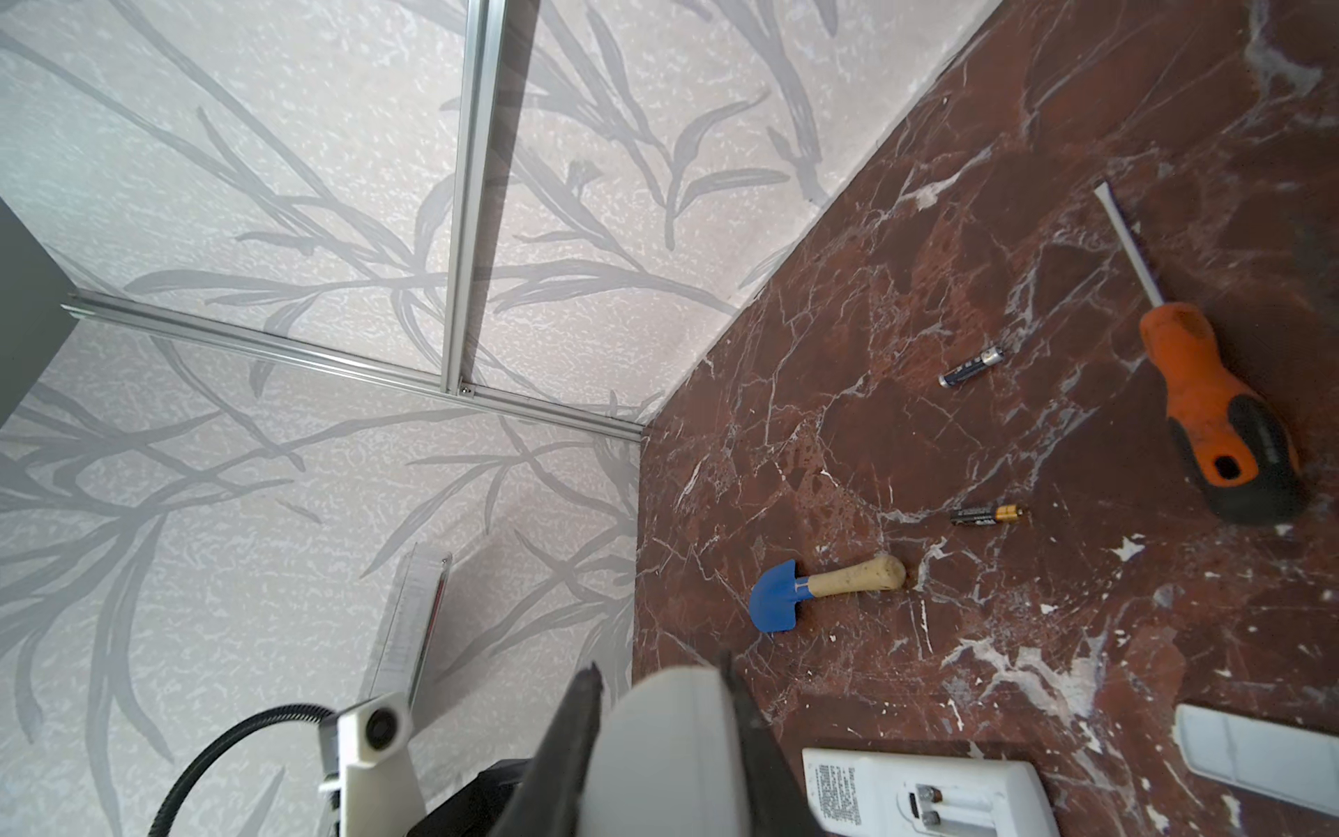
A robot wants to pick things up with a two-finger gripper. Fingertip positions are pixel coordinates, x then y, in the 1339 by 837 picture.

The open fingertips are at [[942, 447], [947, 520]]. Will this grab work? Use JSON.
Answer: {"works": false, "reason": "misses"}

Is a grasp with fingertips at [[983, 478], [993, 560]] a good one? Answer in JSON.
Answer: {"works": true}

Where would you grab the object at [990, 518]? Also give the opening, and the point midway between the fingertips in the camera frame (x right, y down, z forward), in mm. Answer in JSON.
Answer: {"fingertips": [[985, 492], [992, 545]], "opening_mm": 31, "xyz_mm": [217, 58, 303]}

